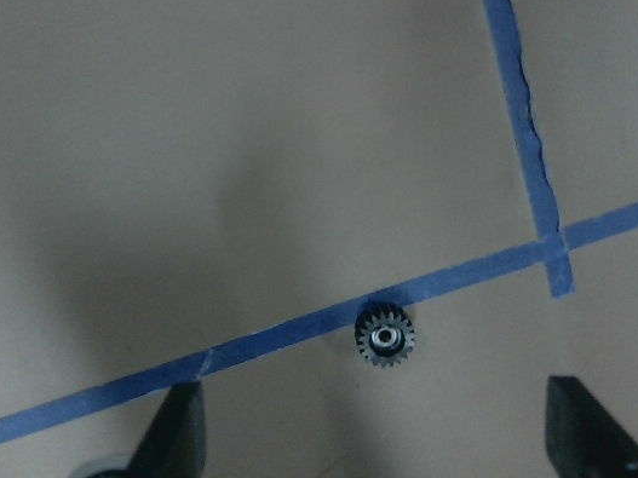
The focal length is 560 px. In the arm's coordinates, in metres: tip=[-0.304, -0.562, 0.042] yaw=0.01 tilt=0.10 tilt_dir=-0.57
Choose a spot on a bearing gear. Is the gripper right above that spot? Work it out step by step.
Bearing gear: pixel (385, 333)
Going straight down, the gripper lands at: (348, 316)
Gap right in the image: about 0.014 m
Gap up in the image: about -0.005 m
Image right, in the arm's axes = (cos(yaw), sin(yaw)) = (cos(0.01), sin(0.01)) = (1.000, 0.010)
Image up, in the arm's axes = (-sin(yaw), cos(yaw)) = (-0.010, 1.000)
Move = gap right * image right + gap up * image up = 0.014 * (1.000, 0.010) + (-0.005) * (-0.010, 1.000) = (0.014, -0.005) m
New position = tip + move = (-0.304, -0.562) + (0.014, -0.005) = (-0.290, -0.567) m
Distance to move = sqrt(0.014^2 + (-0.005)^2) = 0.015 m
Lined up (within 0.02 m)? 0.015 < 0.02, so yes
